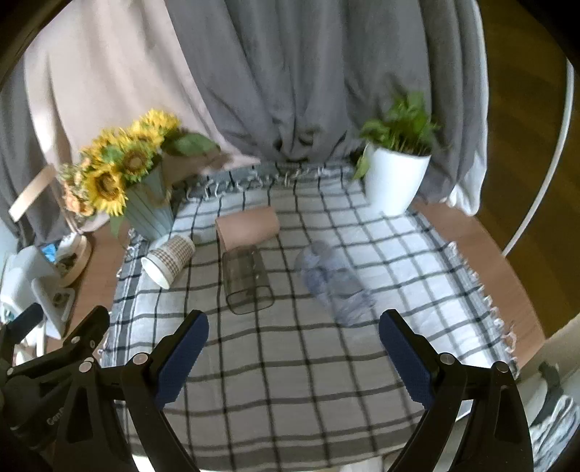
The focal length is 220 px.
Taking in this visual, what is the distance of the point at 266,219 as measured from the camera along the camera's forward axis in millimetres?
391

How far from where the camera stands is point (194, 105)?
1.376 ft

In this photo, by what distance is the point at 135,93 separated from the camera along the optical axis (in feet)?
1.042

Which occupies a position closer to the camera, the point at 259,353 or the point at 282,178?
the point at 259,353

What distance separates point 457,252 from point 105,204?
0.678 m

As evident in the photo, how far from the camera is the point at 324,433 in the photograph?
205 mm

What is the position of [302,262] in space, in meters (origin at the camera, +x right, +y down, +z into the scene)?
(0.014, 0.019, 0.317)

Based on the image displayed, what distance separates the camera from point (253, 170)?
0.544 meters

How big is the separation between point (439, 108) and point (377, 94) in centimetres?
14.9

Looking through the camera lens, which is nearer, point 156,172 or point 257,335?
point 257,335

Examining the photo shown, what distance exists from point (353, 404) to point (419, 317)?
0.168m

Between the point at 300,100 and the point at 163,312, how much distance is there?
513mm

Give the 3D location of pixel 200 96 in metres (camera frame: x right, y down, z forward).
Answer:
(-0.230, -0.381, 0.425)

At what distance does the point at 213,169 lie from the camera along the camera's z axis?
0.547m

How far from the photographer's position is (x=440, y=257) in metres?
0.373

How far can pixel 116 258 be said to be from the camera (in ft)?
1.388

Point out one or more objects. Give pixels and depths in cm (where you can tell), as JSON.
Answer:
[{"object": "dark clear square cup", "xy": [247, 278]}, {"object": "patterned paper cup", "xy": [169, 260], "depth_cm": 33.9}, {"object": "clear bluish cup", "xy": [334, 281]}, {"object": "pink cup", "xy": [248, 226], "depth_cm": 37.4}, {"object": "white potted plant", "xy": [395, 171], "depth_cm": 36.9}]

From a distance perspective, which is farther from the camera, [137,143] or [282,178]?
[282,178]
